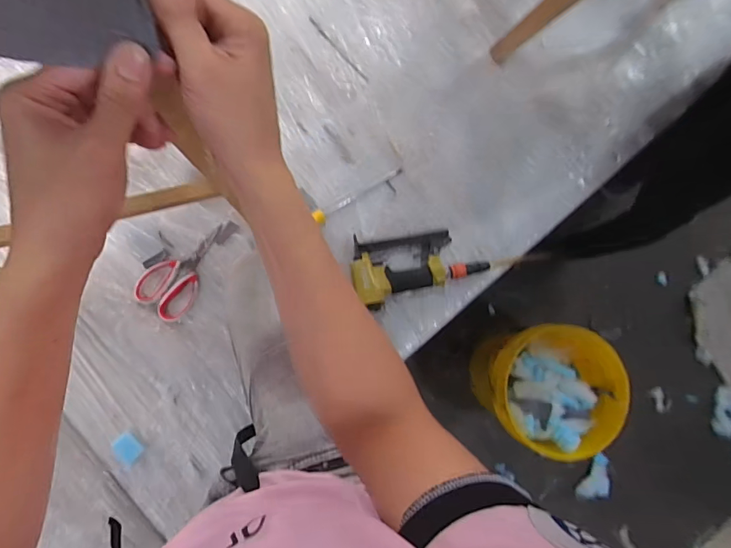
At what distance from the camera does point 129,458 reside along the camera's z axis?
730mm

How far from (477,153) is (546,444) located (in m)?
0.759

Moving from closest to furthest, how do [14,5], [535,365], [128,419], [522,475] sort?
[14,5]
[128,419]
[535,365]
[522,475]

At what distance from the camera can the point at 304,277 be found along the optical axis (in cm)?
31.1

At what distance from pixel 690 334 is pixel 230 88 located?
1.976 meters

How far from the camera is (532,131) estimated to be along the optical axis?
2.781 feet

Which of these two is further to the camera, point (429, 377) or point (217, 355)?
point (429, 377)

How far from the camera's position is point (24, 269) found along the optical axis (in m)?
0.231

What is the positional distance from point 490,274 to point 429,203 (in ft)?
0.590

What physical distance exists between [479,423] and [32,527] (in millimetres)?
1297

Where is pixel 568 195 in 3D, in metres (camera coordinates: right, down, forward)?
(0.395, -0.153, 0.845)

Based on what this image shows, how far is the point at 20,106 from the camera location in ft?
0.721

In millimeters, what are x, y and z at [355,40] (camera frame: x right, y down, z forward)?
(-20, -460, 855)

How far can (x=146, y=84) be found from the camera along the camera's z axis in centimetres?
24.4

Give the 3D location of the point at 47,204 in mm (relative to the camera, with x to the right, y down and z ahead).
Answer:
(-167, -37, 229)

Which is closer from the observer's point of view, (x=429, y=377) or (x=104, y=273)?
(x=104, y=273)

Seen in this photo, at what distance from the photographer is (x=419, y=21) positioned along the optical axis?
85.7 cm

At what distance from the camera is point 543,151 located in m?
0.852

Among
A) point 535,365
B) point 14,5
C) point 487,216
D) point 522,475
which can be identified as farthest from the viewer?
point 522,475

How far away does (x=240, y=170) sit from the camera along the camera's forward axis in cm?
27.9

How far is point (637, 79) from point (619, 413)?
0.822 meters

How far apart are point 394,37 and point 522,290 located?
847 mm
